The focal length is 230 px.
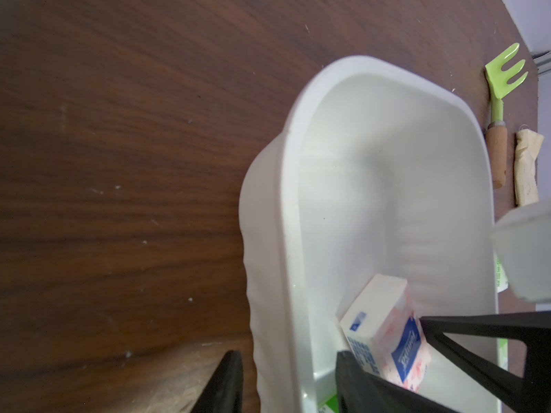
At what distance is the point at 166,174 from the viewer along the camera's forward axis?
0.110 metres

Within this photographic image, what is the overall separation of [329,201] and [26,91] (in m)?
0.140

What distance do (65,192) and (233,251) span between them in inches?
2.70

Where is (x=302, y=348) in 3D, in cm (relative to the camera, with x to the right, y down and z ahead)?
(0.9, 4.3, 7.1)

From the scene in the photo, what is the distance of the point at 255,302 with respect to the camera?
113mm

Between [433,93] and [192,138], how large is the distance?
126 millimetres

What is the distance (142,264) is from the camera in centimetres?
10.3

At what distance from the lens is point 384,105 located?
0.403 ft

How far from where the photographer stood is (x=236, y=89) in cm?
12.9

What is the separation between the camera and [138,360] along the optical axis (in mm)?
100

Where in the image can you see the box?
[293, 178]

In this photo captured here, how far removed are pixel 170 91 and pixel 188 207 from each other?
50 mm

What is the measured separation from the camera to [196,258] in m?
0.113

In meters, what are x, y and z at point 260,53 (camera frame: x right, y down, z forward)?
(-0.008, -0.081, 0.138)

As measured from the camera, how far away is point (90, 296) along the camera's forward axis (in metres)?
0.094

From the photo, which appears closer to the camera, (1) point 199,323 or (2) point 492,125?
(1) point 199,323

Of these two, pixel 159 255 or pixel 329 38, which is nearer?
pixel 159 255

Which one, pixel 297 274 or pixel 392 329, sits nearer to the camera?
pixel 297 274
